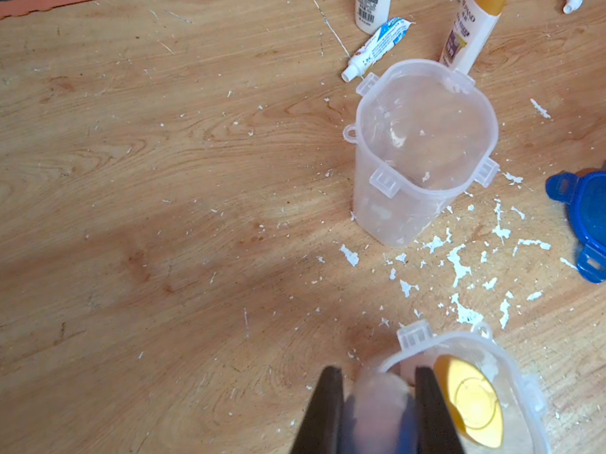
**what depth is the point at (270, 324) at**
around 30.1 cm

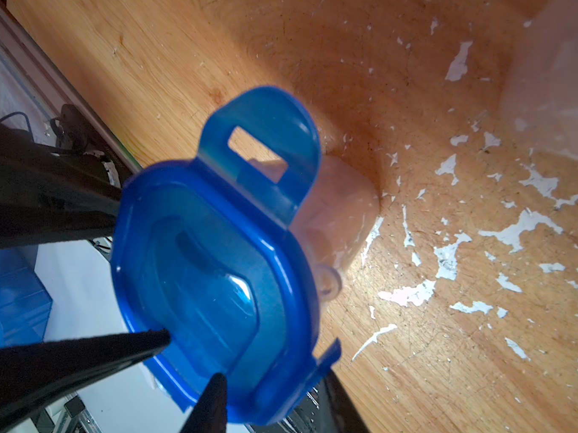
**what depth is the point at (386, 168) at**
around 19.7 cm

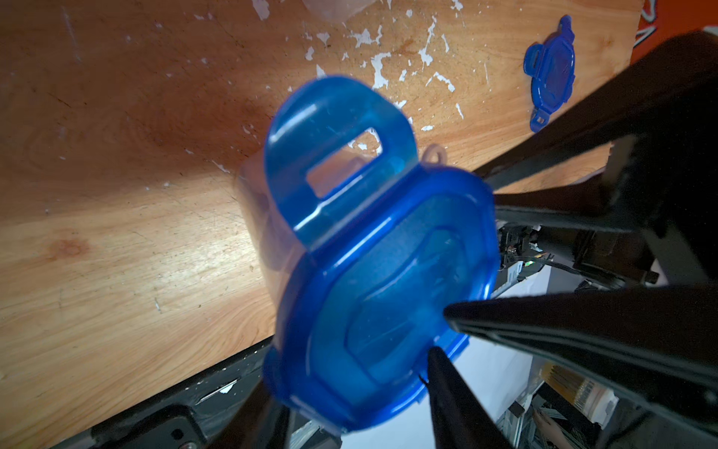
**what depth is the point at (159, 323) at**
around 17.5 cm

